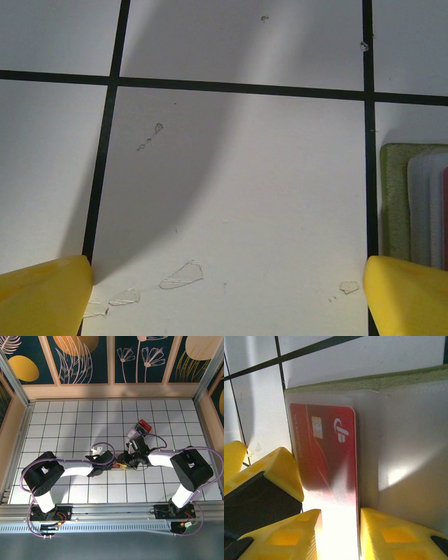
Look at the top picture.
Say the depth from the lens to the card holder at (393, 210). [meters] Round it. about 0.10 m
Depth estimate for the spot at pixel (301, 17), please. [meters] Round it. about 0.11 m
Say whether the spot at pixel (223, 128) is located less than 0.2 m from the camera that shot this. yes
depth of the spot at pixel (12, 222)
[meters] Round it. about 0.10 m
